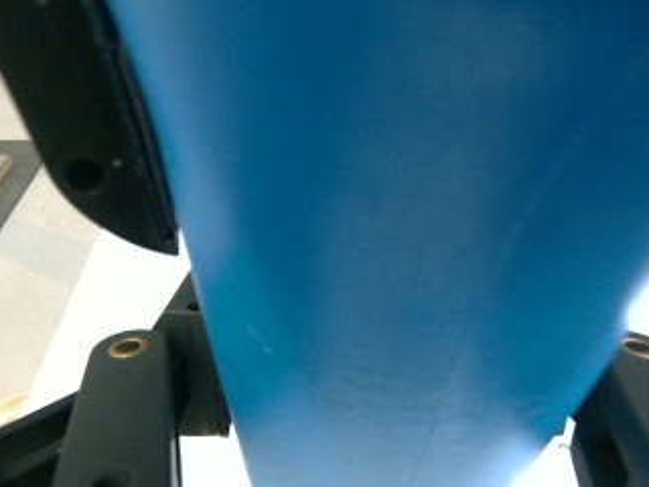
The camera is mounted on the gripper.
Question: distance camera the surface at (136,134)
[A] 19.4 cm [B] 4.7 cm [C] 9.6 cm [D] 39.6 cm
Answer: [B] 4.7 cm

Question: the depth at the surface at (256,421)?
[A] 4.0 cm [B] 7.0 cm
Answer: [B] 7.0 cm

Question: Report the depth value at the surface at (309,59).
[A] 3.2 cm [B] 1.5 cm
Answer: [A] 3.2 cm

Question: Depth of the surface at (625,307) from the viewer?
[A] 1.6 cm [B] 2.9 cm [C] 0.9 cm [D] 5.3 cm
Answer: [D] 5.3 cm

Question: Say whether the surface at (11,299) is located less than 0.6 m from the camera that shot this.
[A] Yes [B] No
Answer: [B] No

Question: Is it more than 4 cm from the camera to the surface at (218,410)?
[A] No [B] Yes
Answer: [B] Yes

